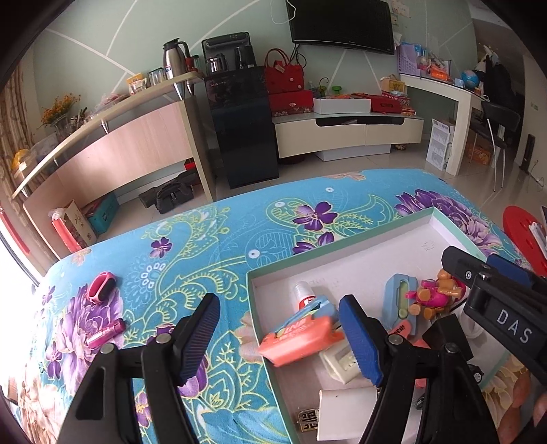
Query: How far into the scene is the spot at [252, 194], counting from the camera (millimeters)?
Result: approx. 370 mm
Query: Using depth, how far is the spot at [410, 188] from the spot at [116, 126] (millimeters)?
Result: approx. 1723 mm
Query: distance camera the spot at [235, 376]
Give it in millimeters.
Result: approx. 170 mm
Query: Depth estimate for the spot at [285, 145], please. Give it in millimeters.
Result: approx. 1199 mm
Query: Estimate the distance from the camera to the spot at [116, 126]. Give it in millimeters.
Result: approx. 1001 mm
